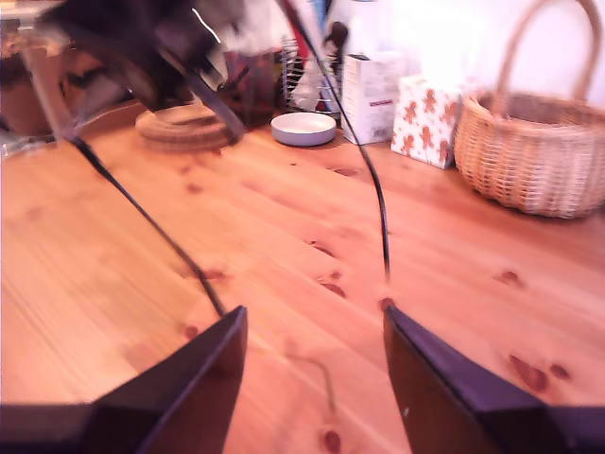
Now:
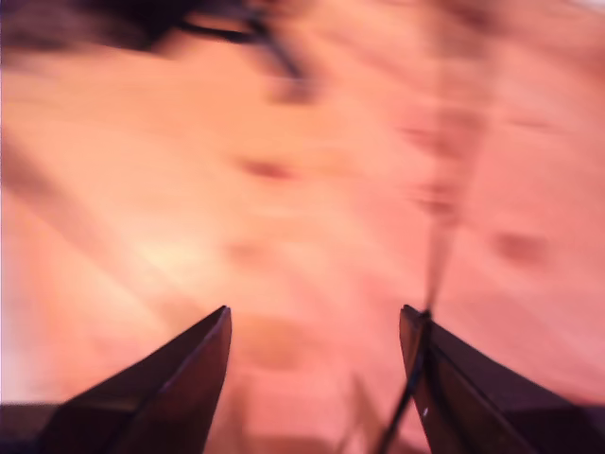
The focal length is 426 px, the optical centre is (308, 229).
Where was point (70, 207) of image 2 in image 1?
[23, 315]
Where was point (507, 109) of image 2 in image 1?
[365, 223]
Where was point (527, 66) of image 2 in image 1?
[374, 197]
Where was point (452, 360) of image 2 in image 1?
on the gripper
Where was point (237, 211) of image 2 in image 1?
[177, 303]
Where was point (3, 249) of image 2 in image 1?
out of view
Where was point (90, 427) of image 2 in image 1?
on the gripper
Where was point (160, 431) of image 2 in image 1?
on the gripper
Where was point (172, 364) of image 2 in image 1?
on the gripper
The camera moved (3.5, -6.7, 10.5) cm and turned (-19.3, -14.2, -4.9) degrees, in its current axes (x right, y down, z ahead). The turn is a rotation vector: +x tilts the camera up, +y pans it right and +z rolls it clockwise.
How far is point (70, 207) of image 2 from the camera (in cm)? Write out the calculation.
Same point in image 1: (23, 315)
Lens distortion: small
Without the rotation = (23, 315) rotated by (19.3, 14.2, 4.9) degrees = (158, 150)
Parallax in x = 158 - 70 = 88 px
Pixels from centre = 158 - 308 = -150 px
Depth = (focal length × move right - pixels from centre × move ahead) / parallax = (426 × 3.5 - (-150) × 10.5) / 88 = (1491 - (-1575)) / 88 = 3066 / 88 = 34.8 cm
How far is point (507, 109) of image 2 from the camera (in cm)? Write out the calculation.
Same point in image 1: (365, 223)
Lens distortion: small
Without the rotation = (365, 223) rotated by (19.3, 14.2, 4.9) degrees = (494, 77)
Parallax in y = 77 - 109 = -32 px
Pixels from centre = 77 - 229 = -152 px
Depth = (focal length × move down - pixels from centre × move ahead) / parallax = (426 × (-6.7) - (-152) × 10.5) / (-32) = (-2854.2 - (-1596)) / (-32) = -1258.2 / (-32) = 39.3 cm
